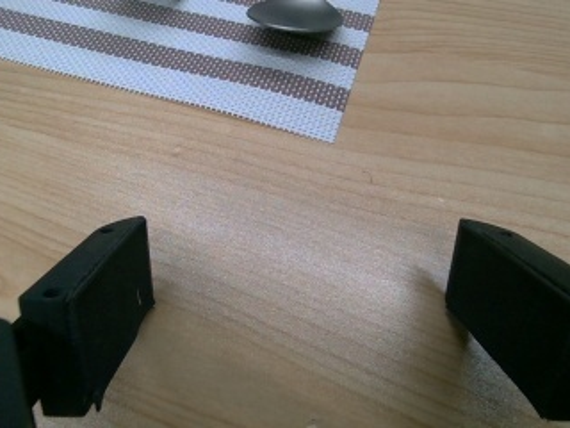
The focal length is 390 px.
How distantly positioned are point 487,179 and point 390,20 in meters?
0.081

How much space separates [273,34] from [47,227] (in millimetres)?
109

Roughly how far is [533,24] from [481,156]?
0.260 ft

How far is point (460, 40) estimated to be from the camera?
15.7 cm

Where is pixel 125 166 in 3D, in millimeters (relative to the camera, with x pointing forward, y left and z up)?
(121, 51, 15)

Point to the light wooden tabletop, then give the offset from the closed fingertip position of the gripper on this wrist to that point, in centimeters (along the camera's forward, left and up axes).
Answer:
(264,232), offset (-0.1, 0.9, 0.1)

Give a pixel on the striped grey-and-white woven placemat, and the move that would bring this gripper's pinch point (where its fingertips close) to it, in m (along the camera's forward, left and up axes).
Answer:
[184, 57], offset (0.033, 0.042, 0.066)

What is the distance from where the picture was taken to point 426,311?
0.338 ft

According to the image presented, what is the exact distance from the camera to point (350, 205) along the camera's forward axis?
0.117 metres

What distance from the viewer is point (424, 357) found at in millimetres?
97

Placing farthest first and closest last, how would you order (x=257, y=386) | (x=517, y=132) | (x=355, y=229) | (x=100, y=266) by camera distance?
1. (x=517, y=132)
2. (x=355, y=229)
3. (x=257, y=386)
4. (x=100, y=266)

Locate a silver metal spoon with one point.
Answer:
(294, 16)

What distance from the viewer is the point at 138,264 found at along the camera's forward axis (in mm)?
80

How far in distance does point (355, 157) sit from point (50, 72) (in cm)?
11.7

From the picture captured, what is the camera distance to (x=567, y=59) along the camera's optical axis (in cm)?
15.4

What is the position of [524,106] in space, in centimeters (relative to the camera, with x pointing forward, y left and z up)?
(14.0, -8.5, 3.8)

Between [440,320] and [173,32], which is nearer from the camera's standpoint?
[440,320]

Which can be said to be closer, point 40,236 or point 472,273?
point 472,273

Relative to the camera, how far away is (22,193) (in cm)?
11.5

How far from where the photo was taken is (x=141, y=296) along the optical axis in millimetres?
82
